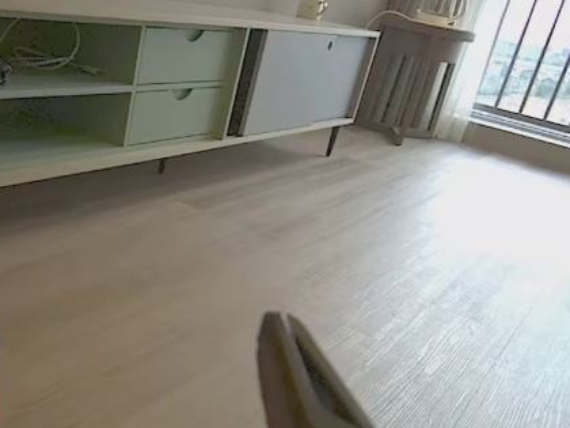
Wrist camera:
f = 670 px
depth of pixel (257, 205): 7 feet.
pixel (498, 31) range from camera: 13 feet.
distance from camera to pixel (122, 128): 5 feet.
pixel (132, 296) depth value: 4 feet.
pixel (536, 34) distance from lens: 13 feet.
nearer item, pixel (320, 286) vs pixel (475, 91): Pixel (320, 286).
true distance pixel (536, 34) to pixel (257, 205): 8 feet.
